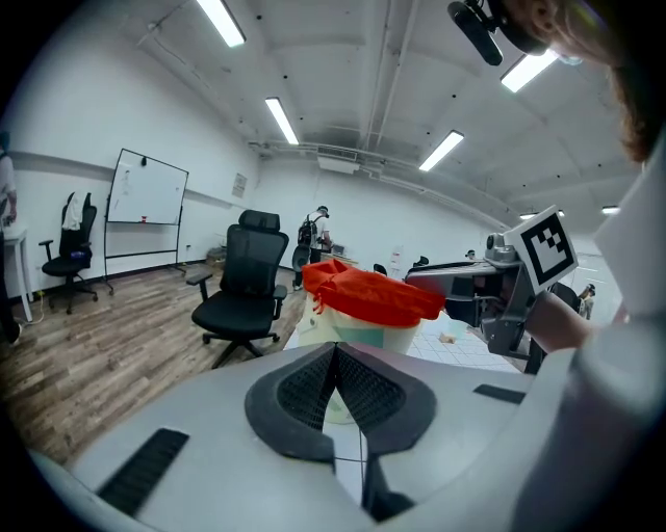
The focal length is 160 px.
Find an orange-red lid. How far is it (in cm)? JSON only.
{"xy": [368, 296], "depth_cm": 14.7}
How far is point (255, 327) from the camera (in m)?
0.868
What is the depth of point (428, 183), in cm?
356.6
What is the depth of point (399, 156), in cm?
334.9
